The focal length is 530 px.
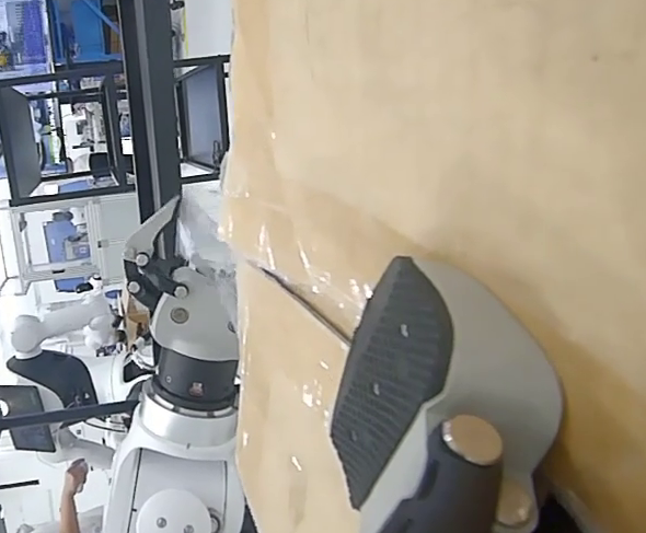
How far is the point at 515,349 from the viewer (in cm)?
9.0

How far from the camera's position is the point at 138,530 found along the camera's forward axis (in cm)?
34.3

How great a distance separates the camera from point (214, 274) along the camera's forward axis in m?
0.351

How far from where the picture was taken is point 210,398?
0.351 meters

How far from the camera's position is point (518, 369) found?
0.088 meters

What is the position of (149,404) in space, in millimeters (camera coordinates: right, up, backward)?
(-119, -100, -354)

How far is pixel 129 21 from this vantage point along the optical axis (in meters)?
0.714

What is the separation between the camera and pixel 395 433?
0.089 m

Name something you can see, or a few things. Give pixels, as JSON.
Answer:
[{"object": "cardboard", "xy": [530, 46]}]

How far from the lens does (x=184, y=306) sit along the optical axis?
0.341m
